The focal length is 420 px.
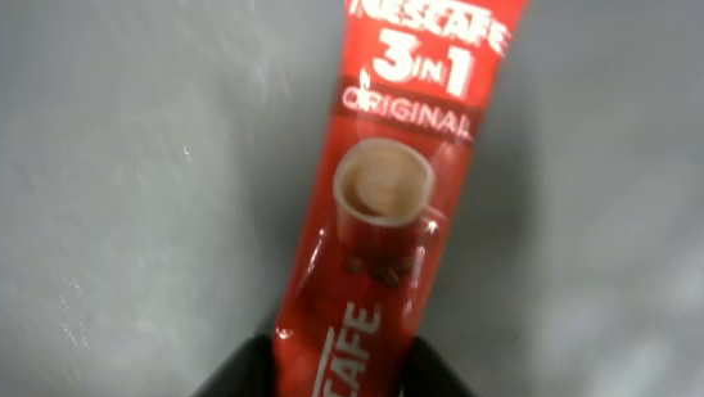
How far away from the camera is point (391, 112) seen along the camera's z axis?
80 millimetres

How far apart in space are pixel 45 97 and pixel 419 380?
0.089 m

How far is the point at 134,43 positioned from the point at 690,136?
0.121m

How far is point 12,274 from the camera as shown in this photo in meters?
0.084

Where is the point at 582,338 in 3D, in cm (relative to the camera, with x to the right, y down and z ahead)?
(5.6, 3.4, 10.2)

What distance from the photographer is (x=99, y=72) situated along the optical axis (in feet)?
0.263

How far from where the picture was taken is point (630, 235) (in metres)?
0.099

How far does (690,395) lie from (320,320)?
3.88 inches

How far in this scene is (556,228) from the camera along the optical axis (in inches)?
3.80

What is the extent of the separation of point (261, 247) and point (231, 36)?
4.3 centimetres

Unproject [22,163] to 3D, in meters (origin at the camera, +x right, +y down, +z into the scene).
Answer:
(-0.067, -0.007, 0.081)

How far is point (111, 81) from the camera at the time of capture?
0.081m

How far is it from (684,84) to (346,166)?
0.077 m

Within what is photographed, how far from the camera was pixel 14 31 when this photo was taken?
77 mm

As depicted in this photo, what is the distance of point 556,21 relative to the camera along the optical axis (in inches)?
3.49

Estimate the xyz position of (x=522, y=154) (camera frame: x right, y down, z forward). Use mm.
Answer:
(37, -9, 93)

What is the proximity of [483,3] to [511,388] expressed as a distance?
87 mm

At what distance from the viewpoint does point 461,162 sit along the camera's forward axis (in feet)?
0.280
